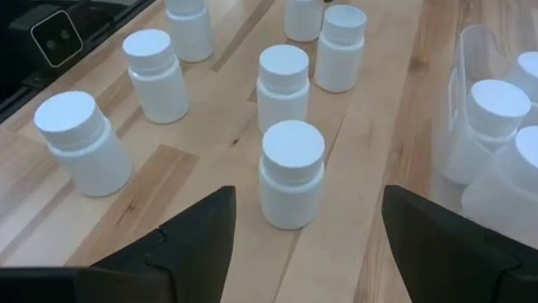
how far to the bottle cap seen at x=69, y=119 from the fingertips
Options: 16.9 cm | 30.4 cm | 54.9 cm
16.9 cm
